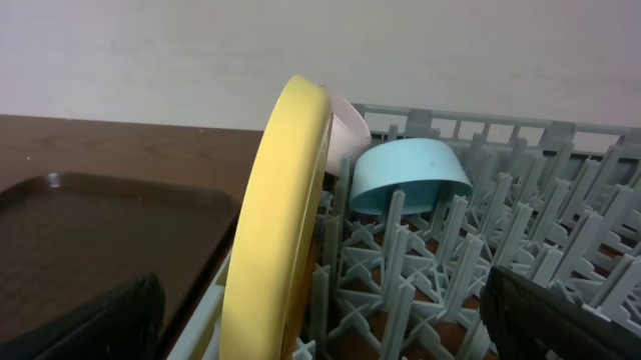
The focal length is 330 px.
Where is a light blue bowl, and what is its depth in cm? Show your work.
Location: (413, 165)
Opposite edges: (354, 178), (465, 174)
Size in the image = √((465 − 354)² + (178 − 174)²) = 111 px
Real size ≈ 10.0 cm
Depth = focal length × real size / size in the image = 330 × 10.0 / 111 = 29.7 cm
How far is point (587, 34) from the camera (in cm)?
49.9
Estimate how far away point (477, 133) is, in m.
0.455
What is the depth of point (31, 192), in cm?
41.9
